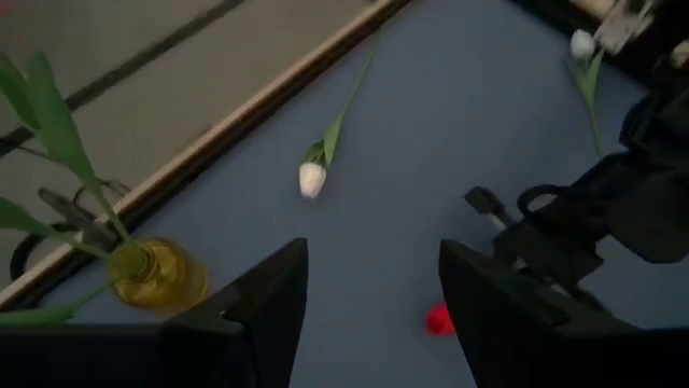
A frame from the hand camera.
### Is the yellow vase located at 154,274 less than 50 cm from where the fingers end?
Yes

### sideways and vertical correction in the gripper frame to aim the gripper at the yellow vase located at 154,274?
Left 17.3 cm, then down 10.5 cm

